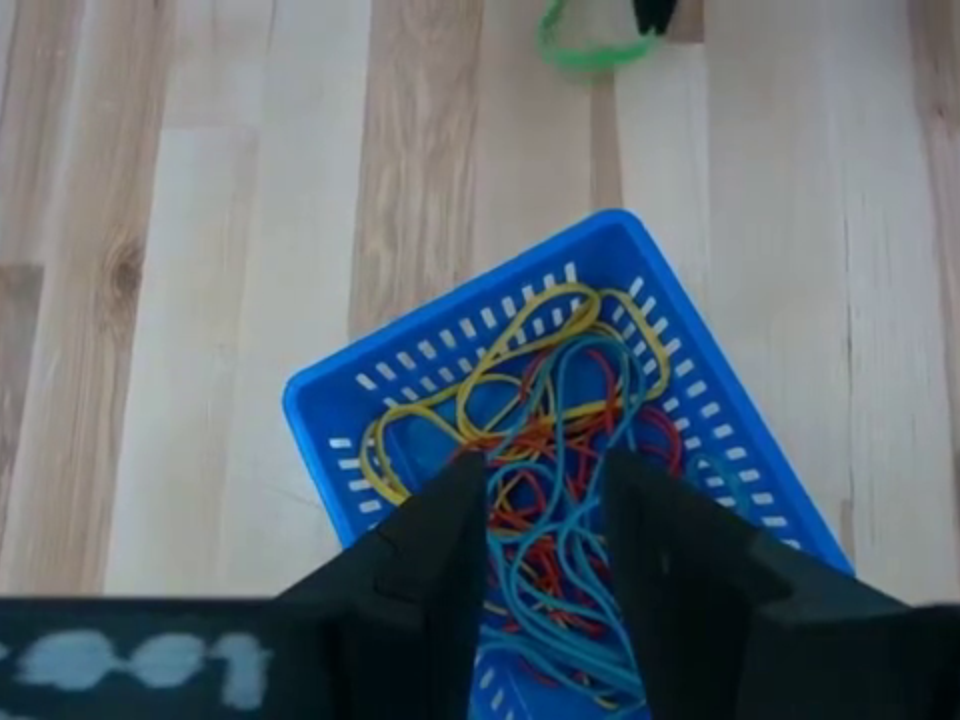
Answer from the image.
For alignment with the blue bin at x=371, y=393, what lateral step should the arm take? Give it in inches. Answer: 1.9 inches to the left
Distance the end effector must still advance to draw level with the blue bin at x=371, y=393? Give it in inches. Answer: Approx. 3.7 inches
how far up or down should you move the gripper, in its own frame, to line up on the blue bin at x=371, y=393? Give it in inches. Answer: 0.9 inches down
